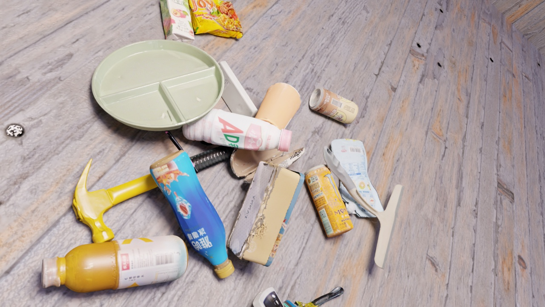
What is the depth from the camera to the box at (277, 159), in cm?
77.9
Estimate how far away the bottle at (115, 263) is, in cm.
55.4
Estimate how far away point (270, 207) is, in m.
0.642
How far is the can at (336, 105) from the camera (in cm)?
97.7
